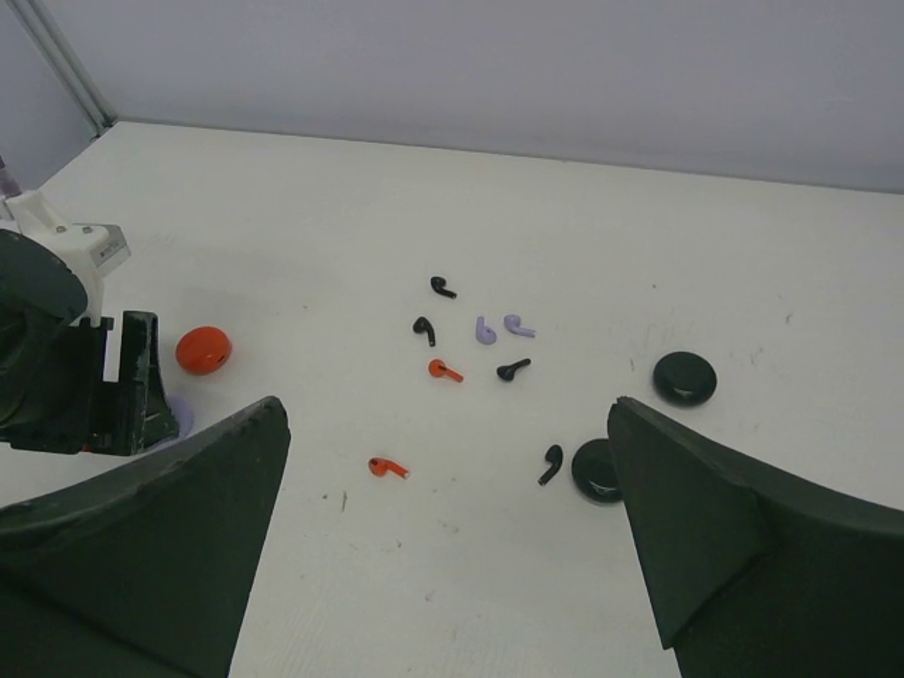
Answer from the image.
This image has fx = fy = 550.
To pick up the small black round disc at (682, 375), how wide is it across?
48 millimetres.
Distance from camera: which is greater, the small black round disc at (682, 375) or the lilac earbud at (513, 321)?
The lilac earbud.
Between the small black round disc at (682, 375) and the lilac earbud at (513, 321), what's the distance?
153 millimetres.
